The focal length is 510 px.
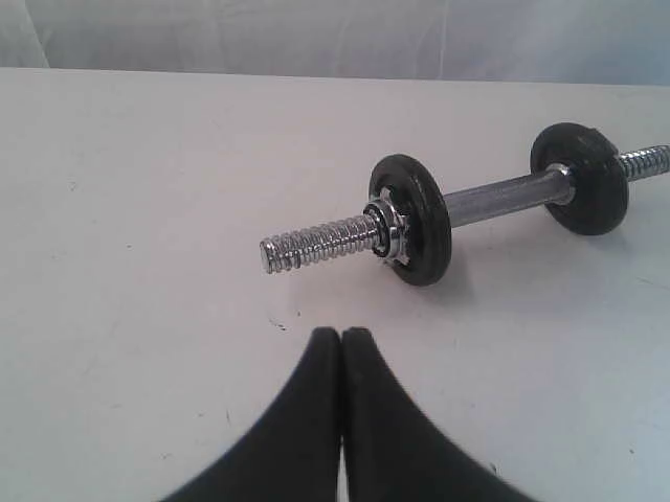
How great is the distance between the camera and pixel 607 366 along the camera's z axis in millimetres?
311

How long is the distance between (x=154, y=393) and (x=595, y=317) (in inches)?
11.05

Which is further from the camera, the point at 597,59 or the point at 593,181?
the point at 597,59

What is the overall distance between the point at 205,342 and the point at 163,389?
38 millimetres

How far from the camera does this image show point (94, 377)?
28.9 cm

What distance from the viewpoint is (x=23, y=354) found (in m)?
0.301

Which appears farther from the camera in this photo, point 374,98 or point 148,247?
point 374,98

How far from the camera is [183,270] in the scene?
0.370m

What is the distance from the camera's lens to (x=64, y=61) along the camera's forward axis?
2.450 feet

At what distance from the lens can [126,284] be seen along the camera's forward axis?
0.355 m

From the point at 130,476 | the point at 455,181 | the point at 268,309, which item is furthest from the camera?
the point at 455,181

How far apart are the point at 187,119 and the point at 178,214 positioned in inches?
8.01

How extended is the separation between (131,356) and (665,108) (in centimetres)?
68.1

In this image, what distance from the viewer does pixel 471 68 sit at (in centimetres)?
72.6

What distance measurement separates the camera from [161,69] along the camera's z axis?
74.8 centimetres

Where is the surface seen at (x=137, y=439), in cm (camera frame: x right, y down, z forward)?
(-9.7, 10.5, 25.9)

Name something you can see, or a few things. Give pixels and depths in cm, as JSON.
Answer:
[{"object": "table", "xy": [127, 261], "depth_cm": 37.5}, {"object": "dumbbell bar", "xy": [504, 196], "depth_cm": 36.6}]

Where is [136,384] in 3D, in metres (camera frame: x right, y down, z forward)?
(-0.108, 0.086, 0.286)
